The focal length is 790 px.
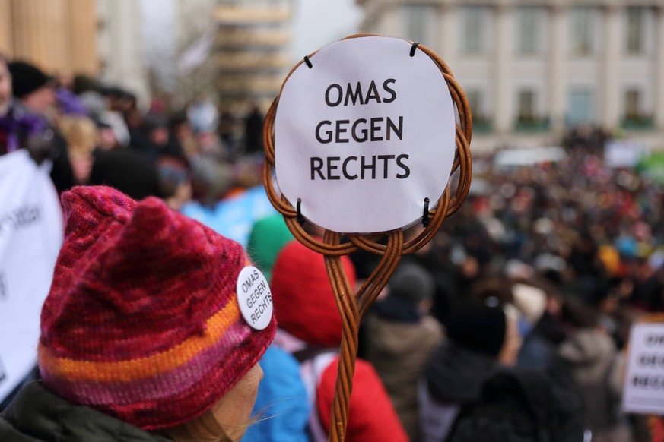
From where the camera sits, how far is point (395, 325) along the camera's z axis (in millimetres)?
4125

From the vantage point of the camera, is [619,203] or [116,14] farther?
[116,14]

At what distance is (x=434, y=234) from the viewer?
5.16ft

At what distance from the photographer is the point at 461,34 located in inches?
2201

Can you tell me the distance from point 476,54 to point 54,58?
153ft

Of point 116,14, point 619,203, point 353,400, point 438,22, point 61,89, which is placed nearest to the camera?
point 353,400

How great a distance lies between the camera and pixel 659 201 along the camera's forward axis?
21.8 meters

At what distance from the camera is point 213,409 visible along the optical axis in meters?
1.33

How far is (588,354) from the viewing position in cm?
455

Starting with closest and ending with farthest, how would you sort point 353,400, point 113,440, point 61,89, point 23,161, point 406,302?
point 113,440 < point 353,400 < point 23,161 < point 406,302 < point 61,89

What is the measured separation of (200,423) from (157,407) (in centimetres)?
11

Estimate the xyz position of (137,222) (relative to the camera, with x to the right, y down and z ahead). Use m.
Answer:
(-0.28, 0.00, 1.14)

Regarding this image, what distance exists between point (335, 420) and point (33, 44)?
1201cm

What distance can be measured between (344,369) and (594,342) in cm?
336

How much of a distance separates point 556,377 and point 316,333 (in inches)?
41.7

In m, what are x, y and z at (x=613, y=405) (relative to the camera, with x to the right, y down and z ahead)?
(1.61, 1.06, 4.49)

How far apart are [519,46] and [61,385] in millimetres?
59163

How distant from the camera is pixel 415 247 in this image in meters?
1.58

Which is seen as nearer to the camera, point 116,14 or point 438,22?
point 116,14

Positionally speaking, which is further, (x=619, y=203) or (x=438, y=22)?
(x=438, y=22)

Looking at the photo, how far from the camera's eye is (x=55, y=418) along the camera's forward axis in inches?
47.6

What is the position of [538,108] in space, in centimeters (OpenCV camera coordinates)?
(1496, -815, 5700)

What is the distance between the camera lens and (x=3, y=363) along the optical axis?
2.97 m
